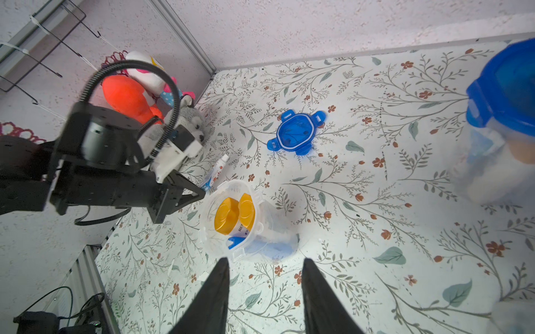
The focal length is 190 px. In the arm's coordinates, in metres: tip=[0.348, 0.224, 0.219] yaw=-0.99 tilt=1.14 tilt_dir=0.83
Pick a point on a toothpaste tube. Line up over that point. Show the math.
Toothpaste tube: at (212, 175)
Where the gripper would land: (340, 291)
Gap right in the picture ≈ -0.254 m
Gap up in the picture ≈ 0.228 m
Picture right, in the arm's axes = (cos(yaw), sin(yaw)) = (cos(-0.99), sin(-0.99)) = (0.549, -0.836)
Picture up, in the arm's axes = (-sin(yaw), cos(yaw)) = (0.836, 0.549)
Move = gap right × picture right + gap up × picture up = -0.254 × (0.549, -0.836) + 0.228 × (0.836, 0.549) = (0.051, 0.338) m
Goal = tip + move = (0.348, 0.224) + (0.051, 0.338) = (0.399, 0.562) m
Length of the move = √(0.051² + 0.338²) = 0.342 m
Lined up before moving (within 0.02 m)? 0.342 ≥ 0.02, so no
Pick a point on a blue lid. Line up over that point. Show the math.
Blue lid: at (296, 131)
Where the gripper would land: (340, 291)
Gap right in the picture ≈ -0.032 m
Gap up in the picture ≈ 0.270 m
Picture right, in the arm's axes = (cos(yaw), sin(yaw)) = (cos(-0.99), sin(-0.99)) = (0.549, -0.836)
Picture up, in the arm's axes = (-sin(yaw), cos(yaw)) = (0.836, 0.549)
Move = gap right × picture right + gap up × picture up = -0.032 × (0.549, -0.836) + 0.270 × (0.836, 0.549) = (0.208, 0.175) m
Goal = tip + move = (0.348, 0.224) + (0.208, 0.175) = (0.556, 0.399) m
Length of the move = √(0.208² + 0.175²) = 0.272 m
Lined up before moving (within 0.02 m)? 0.272 ≥ 0.02, so no
